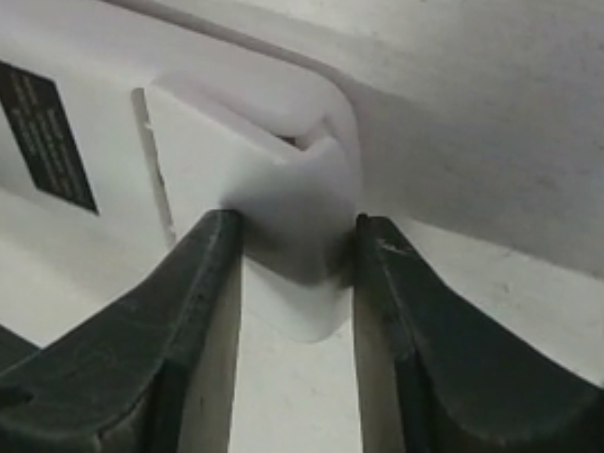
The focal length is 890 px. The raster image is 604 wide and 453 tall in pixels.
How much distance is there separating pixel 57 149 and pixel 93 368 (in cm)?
9.0

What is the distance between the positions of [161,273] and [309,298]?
0.148ft

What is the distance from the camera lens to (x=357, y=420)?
0.229m

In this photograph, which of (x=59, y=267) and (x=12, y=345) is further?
(x=12, y=345)

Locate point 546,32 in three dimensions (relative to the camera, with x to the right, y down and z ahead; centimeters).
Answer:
(3.1, -2.5, 11.2)

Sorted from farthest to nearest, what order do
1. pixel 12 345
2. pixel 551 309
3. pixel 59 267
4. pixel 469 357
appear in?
pixel 12 345
pixel 59 267
pixel 551 309
pixel 469 357

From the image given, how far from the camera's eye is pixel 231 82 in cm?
13.5

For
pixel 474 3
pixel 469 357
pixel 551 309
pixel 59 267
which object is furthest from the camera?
pixel 59 267

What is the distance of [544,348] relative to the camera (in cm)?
16.2

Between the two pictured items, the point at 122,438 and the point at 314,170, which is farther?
the point at 314,170

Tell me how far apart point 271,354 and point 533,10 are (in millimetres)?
137

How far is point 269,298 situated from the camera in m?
0.159

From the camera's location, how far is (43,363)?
8.5 cm

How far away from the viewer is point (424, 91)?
0.431ft

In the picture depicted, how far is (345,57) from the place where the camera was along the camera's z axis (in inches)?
5.33

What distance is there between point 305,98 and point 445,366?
0.197 feet

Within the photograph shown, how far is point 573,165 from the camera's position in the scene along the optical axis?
0.414 ft

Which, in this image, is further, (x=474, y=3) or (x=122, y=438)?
(x=474, y=3)

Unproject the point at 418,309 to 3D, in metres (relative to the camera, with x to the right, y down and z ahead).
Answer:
(0.013, 0.009, 0.099)

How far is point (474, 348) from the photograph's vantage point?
89 mm

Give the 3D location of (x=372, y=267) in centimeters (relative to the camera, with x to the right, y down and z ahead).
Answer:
(0.9, 0.5, 12.0)
